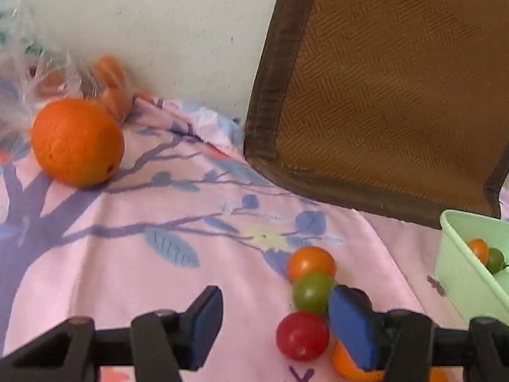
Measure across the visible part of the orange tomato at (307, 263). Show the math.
Actual size: about 3.1 cm
Edges: (288, 266), (333, 259)
Size in pixels = sqrt((333 - 288)^2 + (266 - 259)^2) = 46 px
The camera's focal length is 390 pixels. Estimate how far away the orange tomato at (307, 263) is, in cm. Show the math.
Distance = focal length * actual size / size in pixels = 390 * 3.1 / 46 = 26.3 cm
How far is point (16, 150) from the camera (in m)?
0.262
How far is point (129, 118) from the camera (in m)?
0.391
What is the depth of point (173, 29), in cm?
37.4
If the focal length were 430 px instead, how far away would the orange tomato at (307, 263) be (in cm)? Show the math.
Distance = focal length * actual size / size in pixels = 430 * 3.1 / 46 = 29.0 cm
